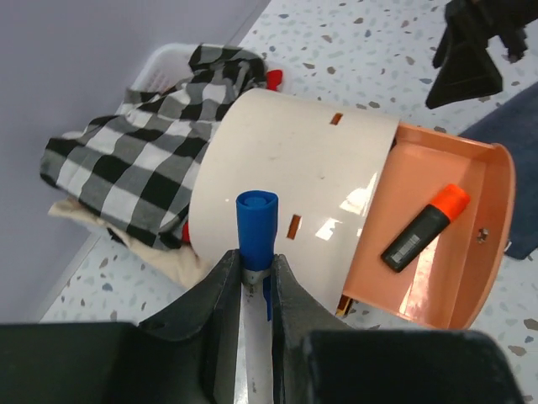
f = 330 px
the orange-capped marker @ 450,201 size along longest axis: 10.5cm
the orange-capped marker @ 450,201 depth from viewpoint: 32.0cm
the orange-capped marker @ 450,201_width: 2.6cm
